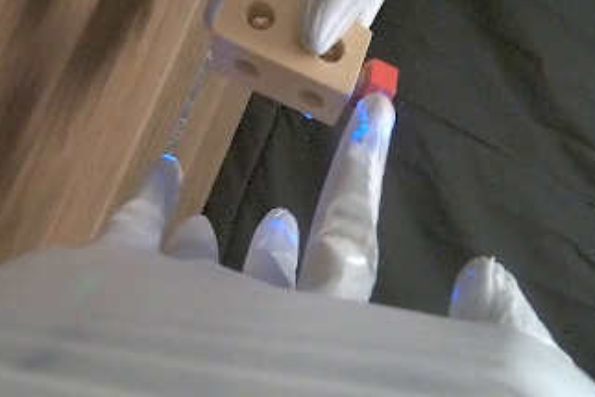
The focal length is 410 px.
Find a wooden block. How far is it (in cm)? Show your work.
Location: (265, 60)
Edges: (218, 16), (355, 80)
Size in pixels = sqrt((355 - 218)^2 + (80 - 16)^2) = 151 px
Real size ≈ 6.0 cm
Distance = focal length * real size / size in pixels = 410 * 6.0 / 151 = 16.3 cm
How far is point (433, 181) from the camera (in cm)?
68.9
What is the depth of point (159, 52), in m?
0.30
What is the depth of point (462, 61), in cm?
71.5
